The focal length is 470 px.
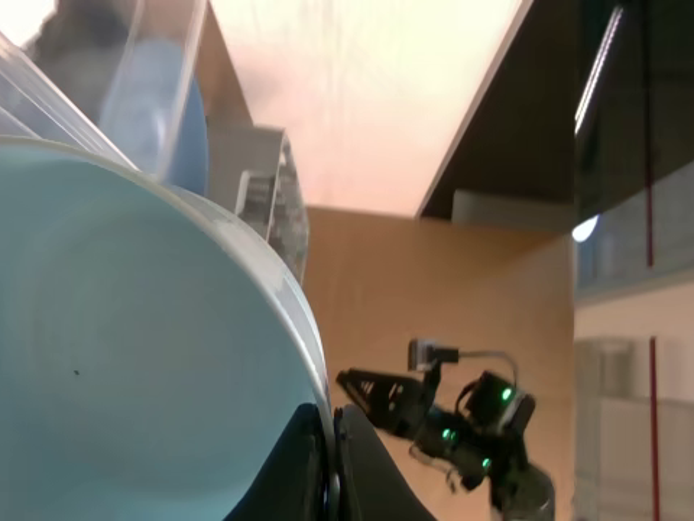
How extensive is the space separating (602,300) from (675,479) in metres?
1.000

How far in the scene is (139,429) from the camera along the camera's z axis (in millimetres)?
134

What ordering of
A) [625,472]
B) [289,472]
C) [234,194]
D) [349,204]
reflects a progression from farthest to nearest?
[625,472] > [349,204] > [234,194] > [289,472]

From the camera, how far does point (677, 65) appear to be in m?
1.700

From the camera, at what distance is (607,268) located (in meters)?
2.770

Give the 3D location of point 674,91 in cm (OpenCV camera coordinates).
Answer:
(122.6, -63.2, 181.1)

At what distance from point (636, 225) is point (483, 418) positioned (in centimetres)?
244.8

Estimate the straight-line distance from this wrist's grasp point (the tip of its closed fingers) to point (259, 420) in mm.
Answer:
41

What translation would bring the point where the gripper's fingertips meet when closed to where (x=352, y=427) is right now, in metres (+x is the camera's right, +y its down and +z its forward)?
(0.007, -0.006, -0.016)

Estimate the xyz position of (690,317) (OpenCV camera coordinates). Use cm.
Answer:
(169.3, 28.3, 238.8)

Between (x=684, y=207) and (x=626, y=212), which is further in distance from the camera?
(x=626, y=212)

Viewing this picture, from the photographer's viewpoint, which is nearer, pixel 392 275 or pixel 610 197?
pixel 392 275

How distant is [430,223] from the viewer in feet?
4.035

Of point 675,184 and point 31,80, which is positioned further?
point 675,184

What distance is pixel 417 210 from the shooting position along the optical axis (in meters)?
1.188

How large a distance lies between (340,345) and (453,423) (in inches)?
23.41

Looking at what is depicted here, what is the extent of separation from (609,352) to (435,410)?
2.825 meters

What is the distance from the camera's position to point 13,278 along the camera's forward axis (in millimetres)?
121

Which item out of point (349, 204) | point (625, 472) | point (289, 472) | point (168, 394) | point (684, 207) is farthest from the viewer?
point (625, 472)

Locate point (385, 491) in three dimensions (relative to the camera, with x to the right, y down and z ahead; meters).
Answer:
(0.005, 0.030, 0.061)

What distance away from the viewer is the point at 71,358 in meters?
0.130

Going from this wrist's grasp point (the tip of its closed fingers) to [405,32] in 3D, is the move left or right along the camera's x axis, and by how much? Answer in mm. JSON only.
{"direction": "right", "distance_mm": 77}

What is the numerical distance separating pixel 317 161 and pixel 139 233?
0.867m

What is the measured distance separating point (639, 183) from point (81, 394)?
9.054 ft

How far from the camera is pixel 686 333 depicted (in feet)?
8.205

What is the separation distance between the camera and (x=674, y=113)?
75.81 inches

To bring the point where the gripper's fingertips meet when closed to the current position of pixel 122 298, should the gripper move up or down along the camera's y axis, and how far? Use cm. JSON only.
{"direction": "up", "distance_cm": 2.3}
